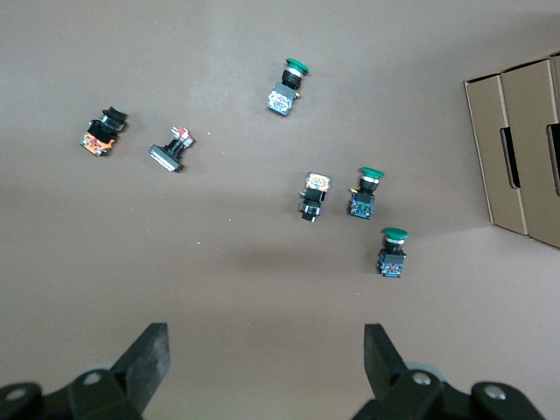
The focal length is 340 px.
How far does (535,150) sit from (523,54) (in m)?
0.20

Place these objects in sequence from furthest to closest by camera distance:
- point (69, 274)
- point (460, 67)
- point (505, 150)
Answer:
1. point (69, 274)
2. point (460, 67)
3. point (505, 150)

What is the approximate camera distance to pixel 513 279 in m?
0.59

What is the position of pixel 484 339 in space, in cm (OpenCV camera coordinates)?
(36.9, 23.5, 61.3)

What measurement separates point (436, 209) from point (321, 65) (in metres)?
0.30

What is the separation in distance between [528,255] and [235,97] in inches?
22.15

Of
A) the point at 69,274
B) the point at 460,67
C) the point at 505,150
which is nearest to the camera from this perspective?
the point at 505,150

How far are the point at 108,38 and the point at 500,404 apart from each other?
0.62m

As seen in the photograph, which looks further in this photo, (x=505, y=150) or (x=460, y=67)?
(x=460, y=67)

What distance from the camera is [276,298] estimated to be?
0.60 meters

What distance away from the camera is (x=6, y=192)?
55.8 centimetres

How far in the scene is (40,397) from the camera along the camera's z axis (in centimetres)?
10.3

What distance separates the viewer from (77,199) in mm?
560

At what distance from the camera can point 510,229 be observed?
1.718ft

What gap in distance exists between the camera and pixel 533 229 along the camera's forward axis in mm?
471

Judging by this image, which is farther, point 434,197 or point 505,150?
point 434,197

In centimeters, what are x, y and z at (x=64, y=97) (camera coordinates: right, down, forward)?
(-34.3, -17.9, 52.7)

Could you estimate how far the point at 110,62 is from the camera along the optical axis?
0.52 meters

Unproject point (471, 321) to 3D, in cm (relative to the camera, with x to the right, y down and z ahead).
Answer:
(34.1, 19.9, 60.6)

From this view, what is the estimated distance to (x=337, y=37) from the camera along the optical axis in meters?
0.51

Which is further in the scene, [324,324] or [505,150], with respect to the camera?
[324,324]

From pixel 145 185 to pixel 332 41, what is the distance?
374 mm

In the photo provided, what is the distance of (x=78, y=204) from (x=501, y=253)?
28.57 inches
